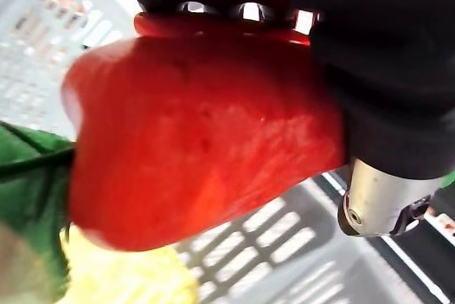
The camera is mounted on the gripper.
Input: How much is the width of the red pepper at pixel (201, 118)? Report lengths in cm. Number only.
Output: 6.5
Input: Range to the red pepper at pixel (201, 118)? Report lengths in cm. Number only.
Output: 5.7
